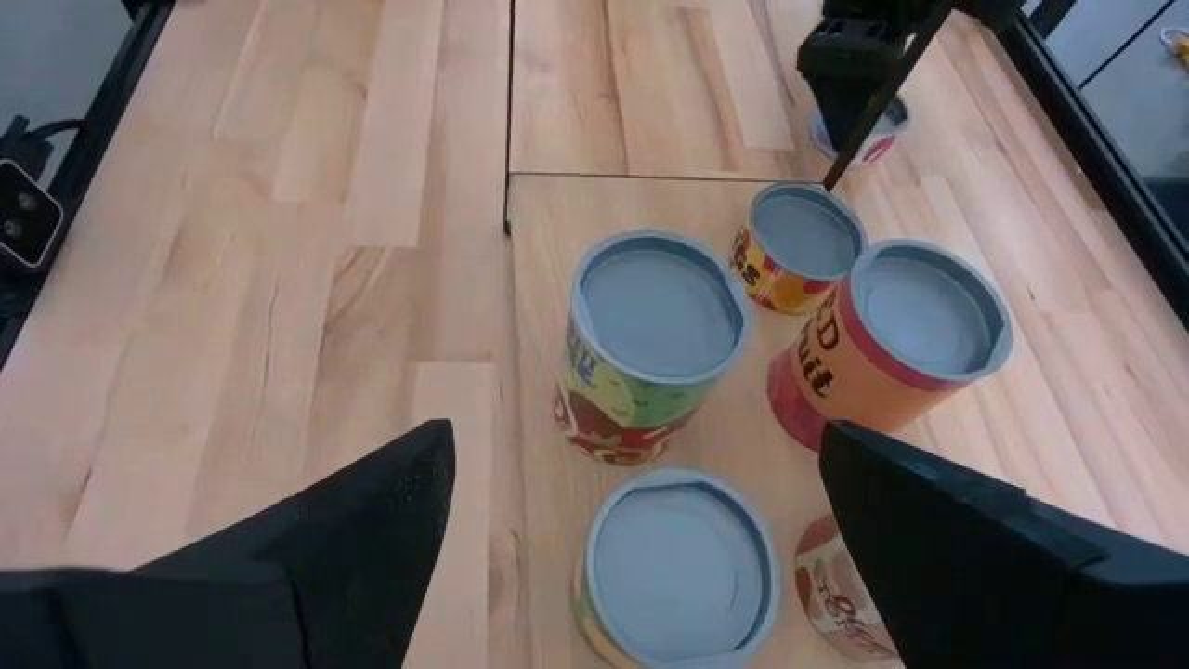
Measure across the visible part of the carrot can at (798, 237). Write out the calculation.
True size: about 7.1 cm
Endpoints: (758, 301), (827, 193)
Apparent size = sqrt((827 - 758)^2 + (301 - 193)^2) = 128 px
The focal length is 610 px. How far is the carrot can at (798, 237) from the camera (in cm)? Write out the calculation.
Depth = focal length * true size / apparent size = 610 * 7.1 / 128 = 33.8 cm
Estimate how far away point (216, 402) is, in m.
0.301
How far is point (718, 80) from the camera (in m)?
0.487
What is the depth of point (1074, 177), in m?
0.487
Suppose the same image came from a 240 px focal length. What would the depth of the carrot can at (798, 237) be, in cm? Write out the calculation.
Depth = focal length * true size / apparent size = 240 * 7.1 / 128 = 13.3 cm
